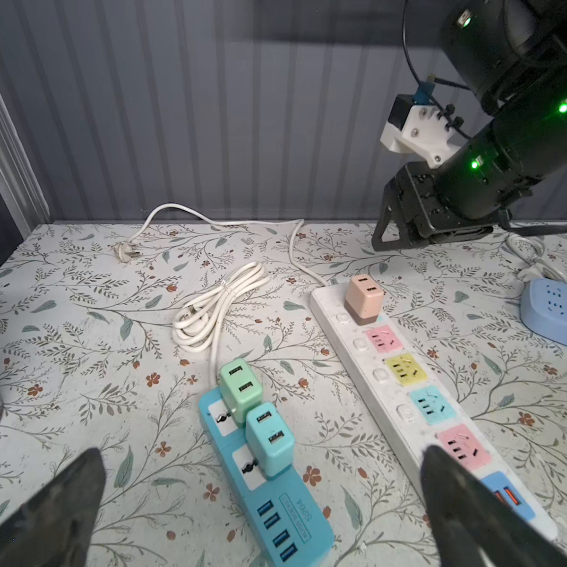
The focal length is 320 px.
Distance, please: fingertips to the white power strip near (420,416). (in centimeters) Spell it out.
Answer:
twenty-eight centimetres
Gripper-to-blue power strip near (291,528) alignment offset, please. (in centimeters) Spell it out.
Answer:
right: two centimetres; down: eighteen centimetres
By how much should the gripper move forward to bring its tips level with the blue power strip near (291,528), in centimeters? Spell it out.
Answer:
eight centimetres
